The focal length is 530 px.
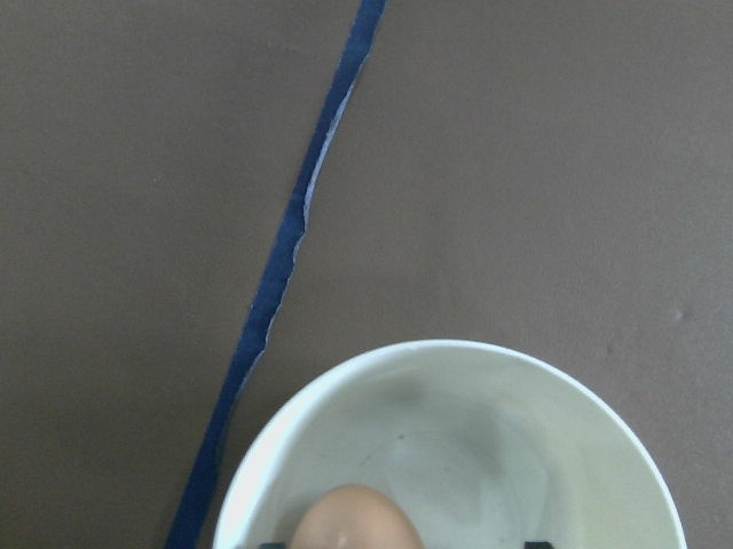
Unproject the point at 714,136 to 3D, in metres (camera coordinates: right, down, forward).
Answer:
(0.133, -0.054, 0.204)

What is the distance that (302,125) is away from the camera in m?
0.204

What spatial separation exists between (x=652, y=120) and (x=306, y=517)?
19.2 cm

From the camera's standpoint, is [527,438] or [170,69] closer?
[527,438]

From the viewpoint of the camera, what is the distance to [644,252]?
19.7 centimetres

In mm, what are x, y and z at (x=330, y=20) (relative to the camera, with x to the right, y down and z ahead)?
(-14, -102, 211)

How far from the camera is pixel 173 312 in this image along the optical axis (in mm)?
192

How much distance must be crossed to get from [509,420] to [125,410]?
133mm

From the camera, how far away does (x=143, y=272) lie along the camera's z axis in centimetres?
19.4

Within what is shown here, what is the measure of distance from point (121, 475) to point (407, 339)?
109 mm

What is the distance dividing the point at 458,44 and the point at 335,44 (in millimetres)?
49

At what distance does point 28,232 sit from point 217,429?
0.102 meters

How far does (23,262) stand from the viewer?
0.639 ft

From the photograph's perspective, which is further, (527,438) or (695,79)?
(695,79)

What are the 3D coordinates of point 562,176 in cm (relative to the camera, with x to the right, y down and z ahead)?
(7.4, -3.8, 20.1)

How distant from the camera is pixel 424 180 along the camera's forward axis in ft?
0.658

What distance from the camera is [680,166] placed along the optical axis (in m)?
0.202

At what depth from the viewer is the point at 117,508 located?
0.181m

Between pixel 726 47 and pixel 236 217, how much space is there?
0.667 ft

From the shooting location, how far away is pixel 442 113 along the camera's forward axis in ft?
0.671
